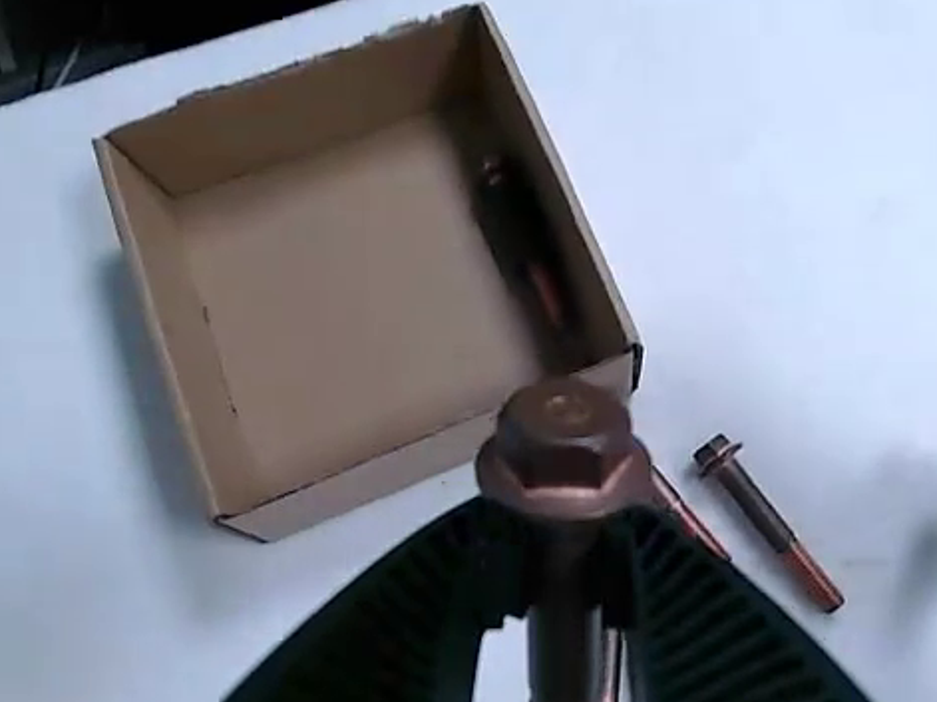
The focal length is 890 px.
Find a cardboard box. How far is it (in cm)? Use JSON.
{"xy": [343, 331], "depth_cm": 36.0}
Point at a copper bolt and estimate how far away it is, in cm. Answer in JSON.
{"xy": [717, 456], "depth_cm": 33.1}
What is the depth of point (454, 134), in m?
0.39
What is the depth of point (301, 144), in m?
0.38
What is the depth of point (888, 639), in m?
0.33
